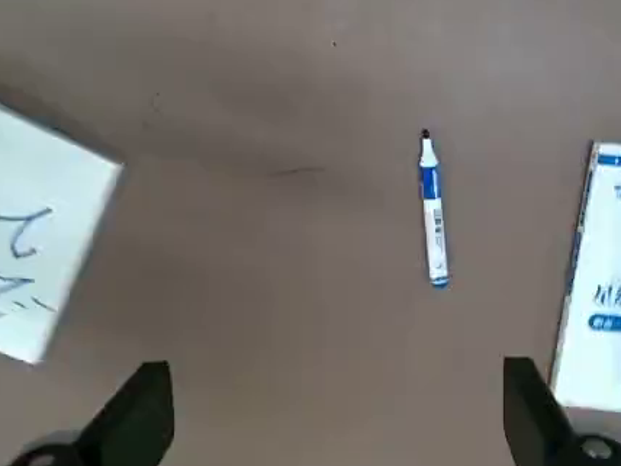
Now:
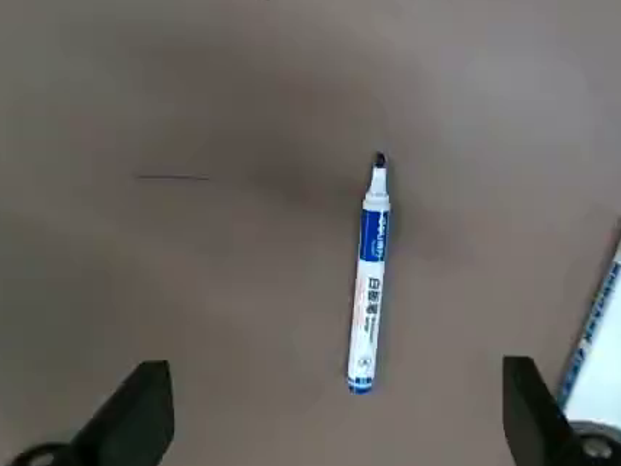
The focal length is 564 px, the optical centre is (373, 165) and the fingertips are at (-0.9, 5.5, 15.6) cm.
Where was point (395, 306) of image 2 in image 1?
[452, 223]
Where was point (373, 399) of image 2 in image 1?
[450, 290]
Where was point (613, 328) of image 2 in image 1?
[596, 213]
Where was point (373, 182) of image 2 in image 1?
[424, 148]
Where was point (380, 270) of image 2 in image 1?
[439, 204]
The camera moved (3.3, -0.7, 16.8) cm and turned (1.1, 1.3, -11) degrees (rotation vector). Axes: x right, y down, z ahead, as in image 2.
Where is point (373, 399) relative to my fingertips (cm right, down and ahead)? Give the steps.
In image 1: (450, 290)
Lens distortion: small
With the camera's turn undone = (450, 290) rotated by (-1.1, -1.3, 11) degrees = (411, 312)
Parallax in y = 312 - 399 = -87 px
Pixels from centre = 312 - 165 = 147 px
Depth = (focal length * move down - pixels from centre * move ahead) / parallax = (564 * (-0.7) - 147 * 16.8) / (-87) = (-394.8 - 2469.6) / (-87) = -2864.4 / (-87) = 32.9 cm
Right of the camera ~ 0.0 cm
Down from the camera ~ 13.8 cm
From the fingertips = (right, down, depth) - fingertips = (0.0, 13.8, 32.9) - (-0.9, 5.5, 15.6) = (0.9, 8.3, 17.3) cm
If I closed now, would that point be between the fingertips? no
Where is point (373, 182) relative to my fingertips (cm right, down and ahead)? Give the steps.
In image 1: (424, 148)
Lens distortion: small
With the camera's turn undone = (424, 148) rotated by (-1.1, -1.3, 11) degrees = (412, 168)
Parallax in x = 412 - 373 = 39 px
Pixels from centre = 412 - 373 = 39 px
Depth = (focal length * move right - pixels from centre * move ahead) / parallax = (564 * 3.3 - 39 * 16.8) / 39 = (1861.2 - 655.2) / 39 = 1206 / 39 = 30.9 cm
Right of the camera = (x - centre x) * depth / focal length = (373 - 373) * 30.9 / 564 = 0.0 cm
Down from the camera = (y - centre y) * depth / focal length = (182 - 165) * 30.9 / 564 = 0.9 cm
From the fingertips = (right, down, depth) - fingertips = (0.0, 0.9, 30.9) - (-0.9, 5.5, 15.6) = (0.9, -4.6, 15.3) cm
If I closed now, would that point be between the fingertips? no
